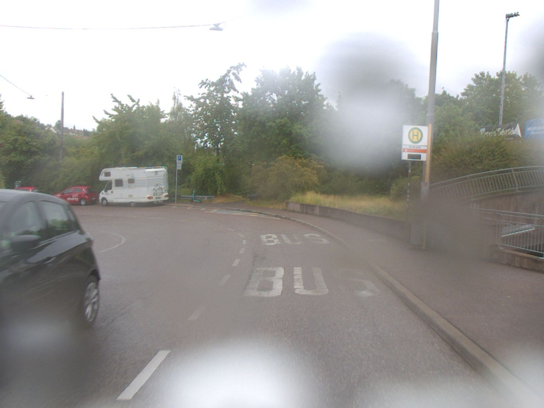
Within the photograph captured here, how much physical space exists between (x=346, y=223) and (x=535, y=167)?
8.90 metres

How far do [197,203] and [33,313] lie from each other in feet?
139

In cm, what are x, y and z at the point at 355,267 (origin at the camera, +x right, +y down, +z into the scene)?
(190, 136, 1359)

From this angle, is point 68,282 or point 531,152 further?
point 531,152

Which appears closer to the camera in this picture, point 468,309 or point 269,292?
point 468,309

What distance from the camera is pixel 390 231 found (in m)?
21.2

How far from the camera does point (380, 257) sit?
570 inches

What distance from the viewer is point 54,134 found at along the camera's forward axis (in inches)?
2273

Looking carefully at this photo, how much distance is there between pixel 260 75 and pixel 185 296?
39592 mm

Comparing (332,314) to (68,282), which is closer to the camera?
(68,282)

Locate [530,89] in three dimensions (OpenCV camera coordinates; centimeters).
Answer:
(2901, -1224, 6581)

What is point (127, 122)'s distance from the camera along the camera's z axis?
190 feet

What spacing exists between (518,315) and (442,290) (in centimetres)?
209

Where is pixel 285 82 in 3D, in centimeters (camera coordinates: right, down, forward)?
(102, -884, 4600)

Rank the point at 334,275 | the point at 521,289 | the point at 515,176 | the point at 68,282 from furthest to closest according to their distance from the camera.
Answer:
the point at 515,176 → the point at 334,275 → the point at 521,289 → the point at 68,282

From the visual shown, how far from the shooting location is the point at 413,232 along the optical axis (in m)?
16.9

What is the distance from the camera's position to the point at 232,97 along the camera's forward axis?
179 ft

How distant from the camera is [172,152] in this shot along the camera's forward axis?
54.4 meters

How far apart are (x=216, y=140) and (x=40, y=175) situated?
57.0 ft

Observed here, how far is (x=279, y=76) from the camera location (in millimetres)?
46078

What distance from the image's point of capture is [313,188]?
4260 cm

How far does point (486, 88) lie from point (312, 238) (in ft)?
167

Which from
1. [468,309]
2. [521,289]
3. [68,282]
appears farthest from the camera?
[521,289]
